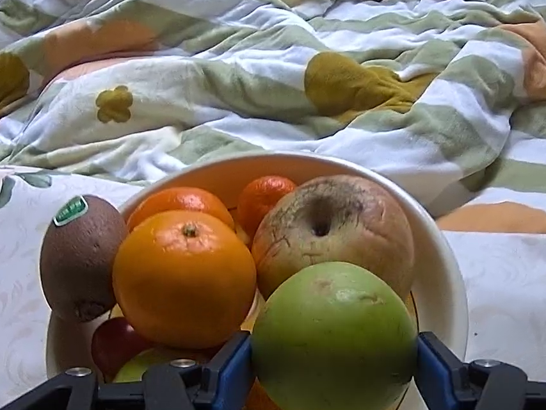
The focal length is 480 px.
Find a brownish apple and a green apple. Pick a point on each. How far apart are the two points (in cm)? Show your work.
Brownish apple: at (333, 217), depth ≈ 19.3 cm
Green apple: at (333, 341), depth ≈ 11.6 cm
Difference in the image plane ≈ 3.2 cm
Depth difference = 19.3 - 11.6 = 7.7 cm
Total distance = √(difference in the image plane² + depth difference²) = √(3.2² + 7.7²) = 8.3 cm
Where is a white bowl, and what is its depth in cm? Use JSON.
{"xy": [440, 298], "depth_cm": 20.4}
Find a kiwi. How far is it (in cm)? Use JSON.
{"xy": [84, 237], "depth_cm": 18.6}
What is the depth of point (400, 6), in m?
0.840
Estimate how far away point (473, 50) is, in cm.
61.7
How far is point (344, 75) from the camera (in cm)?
60.8
